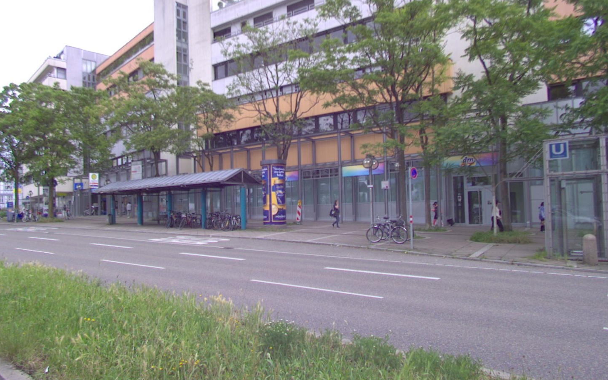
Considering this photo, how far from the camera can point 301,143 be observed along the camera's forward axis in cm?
3422

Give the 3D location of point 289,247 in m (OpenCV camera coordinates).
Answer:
(-0.63, 2.38, 17.64)

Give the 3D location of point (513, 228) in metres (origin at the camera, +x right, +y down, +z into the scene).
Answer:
(10.60, 1.89, 22.19)

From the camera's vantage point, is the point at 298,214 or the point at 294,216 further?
the point at 294,216

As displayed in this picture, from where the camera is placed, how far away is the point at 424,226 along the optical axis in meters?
27.9

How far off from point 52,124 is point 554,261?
45462mm

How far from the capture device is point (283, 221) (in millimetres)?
25240

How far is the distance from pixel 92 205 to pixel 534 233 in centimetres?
4917

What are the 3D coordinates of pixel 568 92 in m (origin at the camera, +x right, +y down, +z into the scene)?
(18.45, -6.59, 31.00)

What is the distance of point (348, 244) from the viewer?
17.7 metres

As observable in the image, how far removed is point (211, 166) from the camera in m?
32.6

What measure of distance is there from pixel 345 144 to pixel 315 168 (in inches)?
134

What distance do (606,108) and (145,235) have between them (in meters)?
22.6

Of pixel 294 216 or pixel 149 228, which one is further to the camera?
pixel 294 216

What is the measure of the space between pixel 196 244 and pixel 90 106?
28044mm

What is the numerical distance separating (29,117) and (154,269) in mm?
30069

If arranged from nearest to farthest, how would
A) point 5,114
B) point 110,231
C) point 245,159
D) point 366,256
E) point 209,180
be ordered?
point 366,256
point 209,180
point 110,231
point 245,159
point 5,114

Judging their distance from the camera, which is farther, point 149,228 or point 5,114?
point 5,114

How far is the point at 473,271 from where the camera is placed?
1134cm

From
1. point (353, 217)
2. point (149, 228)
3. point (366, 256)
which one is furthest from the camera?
point (353, 217)

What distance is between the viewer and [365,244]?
706 inches

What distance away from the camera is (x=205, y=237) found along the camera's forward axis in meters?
22.9

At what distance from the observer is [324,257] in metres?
14.6
